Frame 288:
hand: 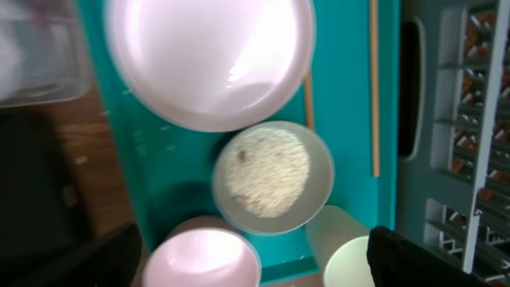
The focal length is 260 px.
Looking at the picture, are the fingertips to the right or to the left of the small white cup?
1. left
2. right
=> 1
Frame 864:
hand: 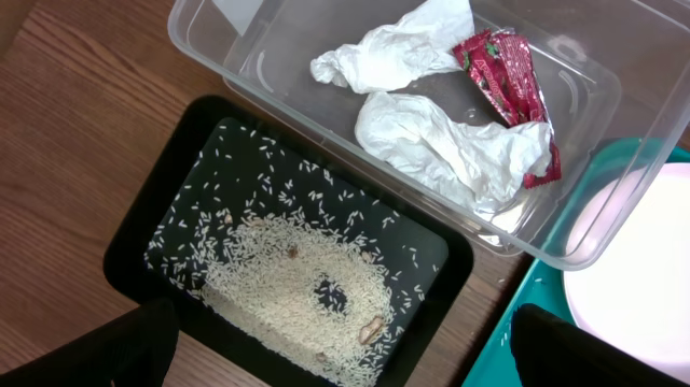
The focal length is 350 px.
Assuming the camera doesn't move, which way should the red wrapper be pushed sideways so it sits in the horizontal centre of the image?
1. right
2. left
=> 2
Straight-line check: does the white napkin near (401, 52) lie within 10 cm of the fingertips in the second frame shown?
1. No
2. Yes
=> 1
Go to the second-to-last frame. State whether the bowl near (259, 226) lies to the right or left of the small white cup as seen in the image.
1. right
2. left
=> 2
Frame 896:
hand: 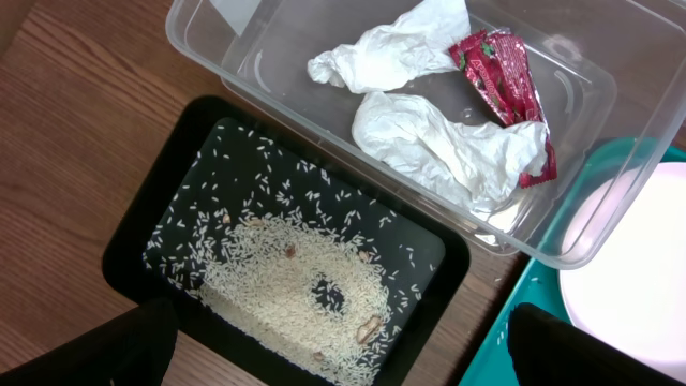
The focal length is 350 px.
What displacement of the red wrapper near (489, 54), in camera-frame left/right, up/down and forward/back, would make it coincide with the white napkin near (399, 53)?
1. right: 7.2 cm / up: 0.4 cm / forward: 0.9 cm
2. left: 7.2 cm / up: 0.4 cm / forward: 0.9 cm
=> 2
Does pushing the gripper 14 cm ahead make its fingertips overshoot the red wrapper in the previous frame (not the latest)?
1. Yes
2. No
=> 2
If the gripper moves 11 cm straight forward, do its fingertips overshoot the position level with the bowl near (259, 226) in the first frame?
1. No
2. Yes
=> 1
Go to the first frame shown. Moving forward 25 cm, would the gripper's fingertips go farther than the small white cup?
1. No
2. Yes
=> 2
